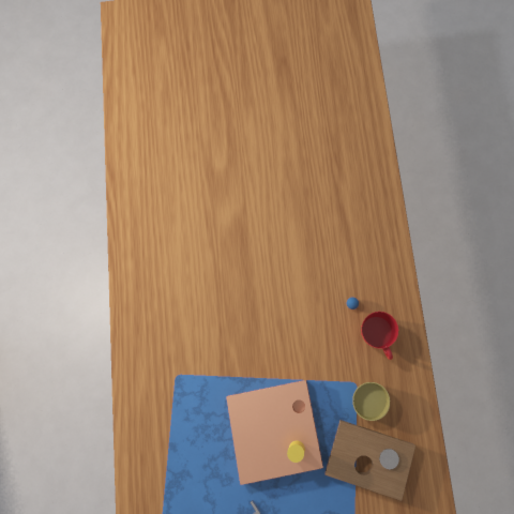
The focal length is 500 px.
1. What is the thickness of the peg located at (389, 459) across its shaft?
4.0 centimeters
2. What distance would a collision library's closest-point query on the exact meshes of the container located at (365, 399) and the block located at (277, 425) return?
9.0 centimeters
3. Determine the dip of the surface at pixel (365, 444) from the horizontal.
0 deg
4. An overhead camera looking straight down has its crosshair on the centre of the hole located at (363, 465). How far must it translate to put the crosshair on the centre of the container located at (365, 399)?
13.3 centimeters
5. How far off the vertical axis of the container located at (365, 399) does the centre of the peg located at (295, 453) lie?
18.9 centimeters
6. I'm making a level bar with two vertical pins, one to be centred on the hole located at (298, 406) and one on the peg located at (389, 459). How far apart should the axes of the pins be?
21.9 centimeters
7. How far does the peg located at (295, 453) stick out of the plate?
5.3 centimeters
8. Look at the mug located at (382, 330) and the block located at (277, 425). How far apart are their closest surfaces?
15.6 centimeters
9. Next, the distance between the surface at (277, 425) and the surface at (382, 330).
31.4 centimeters
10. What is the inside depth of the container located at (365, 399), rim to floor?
2.9 centimeters
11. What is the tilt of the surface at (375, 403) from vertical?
90 deg
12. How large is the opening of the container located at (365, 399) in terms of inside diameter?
7.6 centimeters
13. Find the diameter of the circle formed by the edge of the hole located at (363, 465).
3.9 centimeters
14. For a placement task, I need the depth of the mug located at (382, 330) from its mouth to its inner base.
6.7 centimeters
